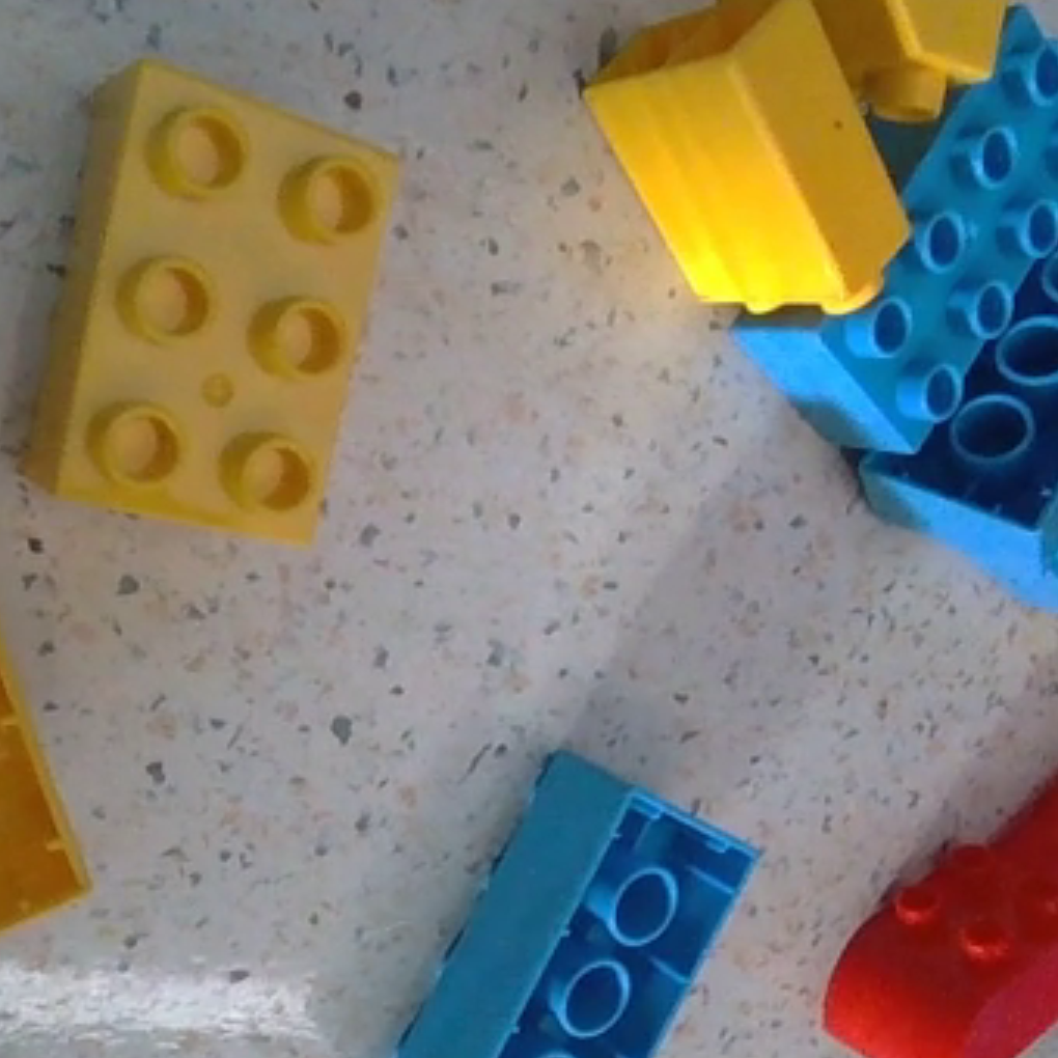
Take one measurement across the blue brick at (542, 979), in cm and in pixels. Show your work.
Real size ≈ 3.7 cm
Opposite edges: (458, 935), (662, 1042)
Size in the image = √((662 − 458)² + (1042 − 935)²) = 230 px
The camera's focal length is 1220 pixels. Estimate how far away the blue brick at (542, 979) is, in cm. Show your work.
Distance = focal length × real size ÷ size in the image = 1220 × 3.7 ÷ 230 = 19.6 cm
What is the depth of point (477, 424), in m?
0.18
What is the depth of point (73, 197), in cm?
14.4
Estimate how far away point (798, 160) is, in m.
0.16
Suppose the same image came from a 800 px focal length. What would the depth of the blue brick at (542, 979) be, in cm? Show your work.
Distance = focal length × real size ÷ size in the image = 800 × 3.7 ÷ 230 = 12.9 cm
